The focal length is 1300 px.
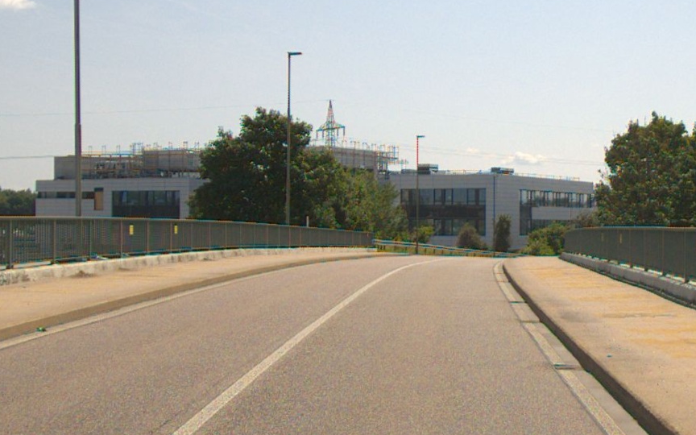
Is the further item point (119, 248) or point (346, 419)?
point (119, 248)

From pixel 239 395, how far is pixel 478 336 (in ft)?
20.0

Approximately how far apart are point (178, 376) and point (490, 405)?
3.22 meters

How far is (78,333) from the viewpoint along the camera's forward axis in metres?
16.0

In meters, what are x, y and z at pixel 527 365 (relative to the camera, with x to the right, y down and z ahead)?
(1.82, 1.43, 13.13)

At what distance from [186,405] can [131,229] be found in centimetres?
2219

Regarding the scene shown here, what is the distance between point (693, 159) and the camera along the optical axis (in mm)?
75798

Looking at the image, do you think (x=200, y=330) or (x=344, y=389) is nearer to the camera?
(x=344, y=389)

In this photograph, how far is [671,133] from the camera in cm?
7787

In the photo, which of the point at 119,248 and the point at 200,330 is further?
the point at 119,248

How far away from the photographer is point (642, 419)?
9554 mm

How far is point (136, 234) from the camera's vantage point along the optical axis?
32.4m

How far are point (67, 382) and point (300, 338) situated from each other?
14.9 ft

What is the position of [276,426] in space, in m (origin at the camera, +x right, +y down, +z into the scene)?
(-0.50, 1.41, 9.28)

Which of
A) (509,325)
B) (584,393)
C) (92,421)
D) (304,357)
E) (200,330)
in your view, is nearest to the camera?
(92,421)

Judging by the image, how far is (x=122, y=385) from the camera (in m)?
11.4

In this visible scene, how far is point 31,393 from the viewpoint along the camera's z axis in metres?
10.7

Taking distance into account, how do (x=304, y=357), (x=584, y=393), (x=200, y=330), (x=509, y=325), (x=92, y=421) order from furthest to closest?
(x=509, y=325) > (x=200, y=330) > (x=304, y=357) > (x=584, y=393) > (x=92, y=421)

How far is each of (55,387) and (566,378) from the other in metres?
4.57

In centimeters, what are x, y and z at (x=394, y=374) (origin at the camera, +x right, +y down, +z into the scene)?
(44, 141, 1227)

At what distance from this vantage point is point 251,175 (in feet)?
252

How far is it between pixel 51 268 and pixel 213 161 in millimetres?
51907

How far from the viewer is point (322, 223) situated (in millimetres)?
76083
